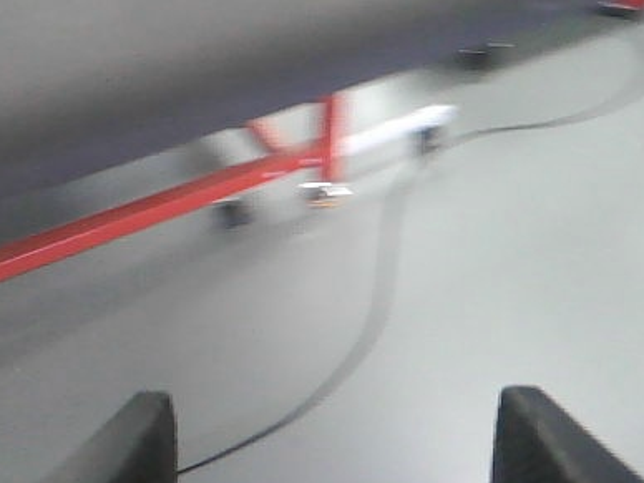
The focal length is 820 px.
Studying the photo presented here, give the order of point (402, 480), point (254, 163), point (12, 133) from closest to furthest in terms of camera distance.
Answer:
point (12, 133), point (402, 480), point (254, 163)

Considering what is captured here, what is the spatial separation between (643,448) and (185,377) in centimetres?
75.6

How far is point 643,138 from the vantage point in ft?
5.927

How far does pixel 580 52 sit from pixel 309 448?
1298mm

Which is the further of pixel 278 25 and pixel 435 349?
pixel 435 349

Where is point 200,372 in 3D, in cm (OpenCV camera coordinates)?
(-20.9, 22.4, 140.1)

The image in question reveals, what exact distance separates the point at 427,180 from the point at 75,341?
30.14 inches

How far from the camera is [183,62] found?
2.028ft

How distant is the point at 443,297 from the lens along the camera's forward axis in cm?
148.2

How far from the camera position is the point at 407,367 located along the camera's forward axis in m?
1.399

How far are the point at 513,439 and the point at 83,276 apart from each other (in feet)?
4.944

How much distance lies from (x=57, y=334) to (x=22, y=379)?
0.101 meters

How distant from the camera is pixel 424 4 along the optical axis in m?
0.695

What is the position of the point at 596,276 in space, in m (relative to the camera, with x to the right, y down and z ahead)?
(0.509, 0.065, 1.511)

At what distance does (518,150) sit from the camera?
177.6cm

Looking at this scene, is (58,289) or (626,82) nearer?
(58,289)

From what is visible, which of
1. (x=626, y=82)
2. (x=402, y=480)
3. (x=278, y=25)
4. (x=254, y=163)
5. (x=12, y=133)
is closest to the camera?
(x=12, y=133)

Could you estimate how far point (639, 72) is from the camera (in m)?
1.997

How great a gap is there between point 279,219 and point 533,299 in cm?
51.3

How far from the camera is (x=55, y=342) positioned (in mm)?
1442

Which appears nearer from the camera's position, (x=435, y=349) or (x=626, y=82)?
(x=435, y=349)

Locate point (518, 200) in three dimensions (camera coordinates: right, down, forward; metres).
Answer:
(0.401, -0.085, 1.664)

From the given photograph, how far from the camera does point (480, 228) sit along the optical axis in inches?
63.17
